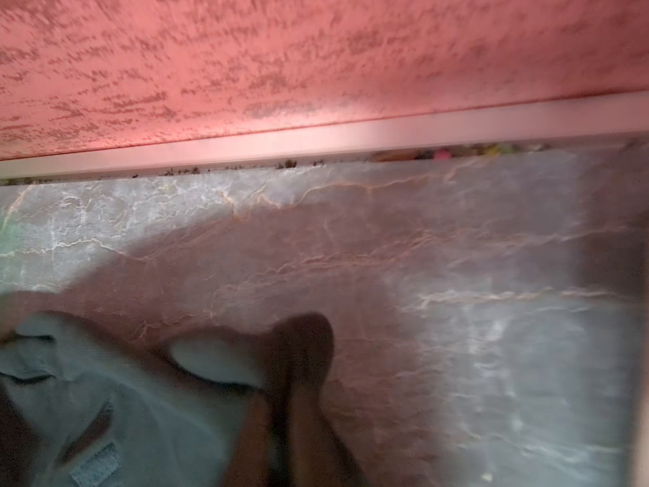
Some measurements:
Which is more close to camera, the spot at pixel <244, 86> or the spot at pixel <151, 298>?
The spot at pixel <244, 86>.
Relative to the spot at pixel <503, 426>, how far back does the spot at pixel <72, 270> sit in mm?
67 millimeters.
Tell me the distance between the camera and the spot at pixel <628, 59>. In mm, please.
162 millimeters.
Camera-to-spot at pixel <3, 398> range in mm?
204 millimeters.
